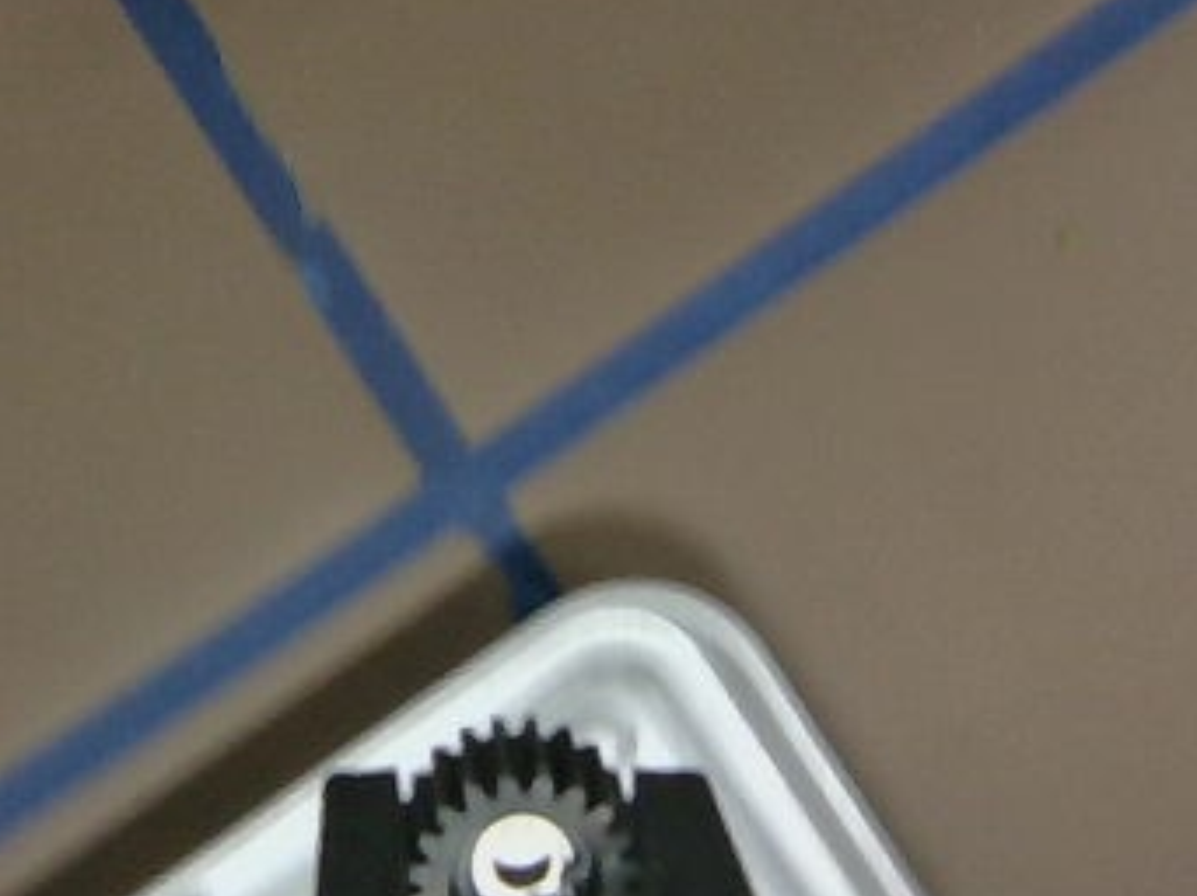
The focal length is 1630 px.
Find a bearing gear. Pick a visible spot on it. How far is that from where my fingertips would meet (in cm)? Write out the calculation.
Where the fingertips would meet: pixel (515, 880), depth ≈ 16.0 cm
Bearing gear: pixel (516, 810), depth ≈ 14.6 cm
Forward = object depth - fingertip depth = 14.6 - 16.0 = -1.4 cm
Right of the fingertips ≈ -0.1 cm
Down from the fingertips ≈ -1.1 cm
Straight-line distance = √(forward² + right² + down²) = √((-1.4)² + (-0.1)² + (-1.1)²) = 1.8 cm
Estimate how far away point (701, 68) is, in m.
0.282
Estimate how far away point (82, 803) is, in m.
0.286
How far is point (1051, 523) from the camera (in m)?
0.297
